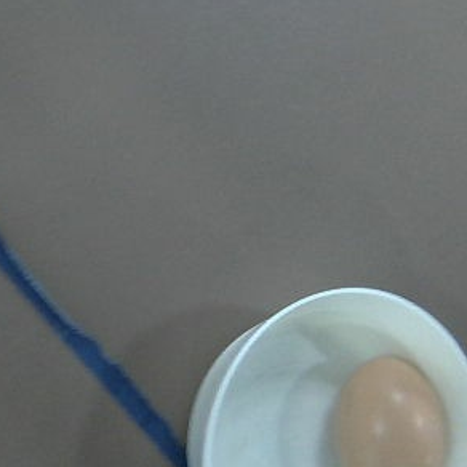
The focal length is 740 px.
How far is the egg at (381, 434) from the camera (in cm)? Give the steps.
Real size ≈ 4.6 cm
Opposite edges: (335, 434), (447, 434)
Size in the image = 447 - 335 = 112 px
Distance from the camera = focal length * real size / size in the image = 740 * 4.6 / 112 = 30.4 cm
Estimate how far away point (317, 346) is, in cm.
31.4
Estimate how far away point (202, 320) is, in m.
0.31
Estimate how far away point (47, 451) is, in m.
0.29
